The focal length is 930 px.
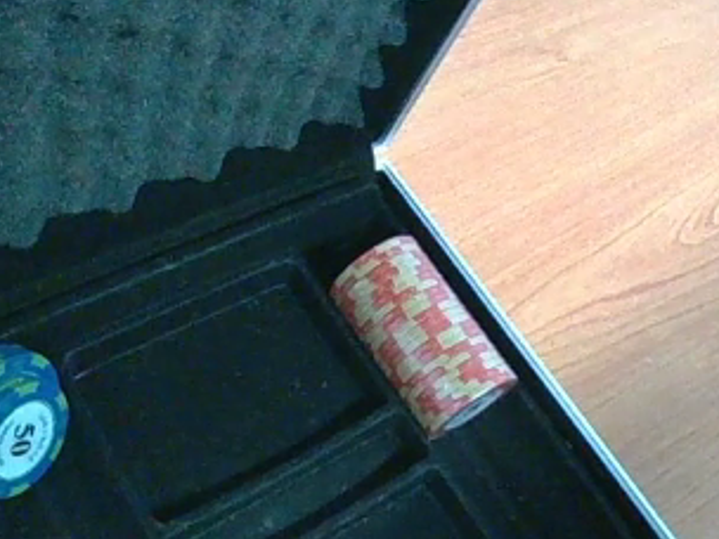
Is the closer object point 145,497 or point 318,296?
point 145,497

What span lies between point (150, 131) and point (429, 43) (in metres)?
0.100

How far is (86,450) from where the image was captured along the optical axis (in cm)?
31.0

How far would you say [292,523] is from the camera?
31.7 centimetres

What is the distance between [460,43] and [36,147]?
10.64 inches

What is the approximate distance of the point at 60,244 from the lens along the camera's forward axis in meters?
0.314

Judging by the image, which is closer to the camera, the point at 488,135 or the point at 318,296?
the point at 318,296

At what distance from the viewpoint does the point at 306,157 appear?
14.22 inches

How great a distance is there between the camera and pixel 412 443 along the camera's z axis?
0.337m

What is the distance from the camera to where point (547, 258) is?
420 mm

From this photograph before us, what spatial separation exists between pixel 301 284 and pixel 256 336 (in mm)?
27

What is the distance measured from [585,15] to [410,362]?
0.279 meters

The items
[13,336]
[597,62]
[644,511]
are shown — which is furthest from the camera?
[597,62]

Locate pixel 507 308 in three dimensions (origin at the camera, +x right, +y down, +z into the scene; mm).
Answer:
(64, 17, 399)

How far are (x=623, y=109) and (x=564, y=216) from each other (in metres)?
0.087

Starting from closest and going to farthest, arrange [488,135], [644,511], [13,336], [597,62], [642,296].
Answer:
[13,336]
[644,511]
[642,296]
[488,135]
[597,62]

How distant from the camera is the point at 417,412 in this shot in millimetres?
333

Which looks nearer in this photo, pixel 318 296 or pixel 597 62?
pixel 318 296

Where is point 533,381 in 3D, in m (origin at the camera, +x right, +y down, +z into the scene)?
(0.066, 0.043, 0.346)

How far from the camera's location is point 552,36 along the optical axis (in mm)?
504

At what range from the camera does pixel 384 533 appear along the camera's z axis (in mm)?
323

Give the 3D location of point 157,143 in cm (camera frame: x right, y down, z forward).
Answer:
(-6.5, -4.0, 30.8)

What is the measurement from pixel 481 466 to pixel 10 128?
19.8 centimetres
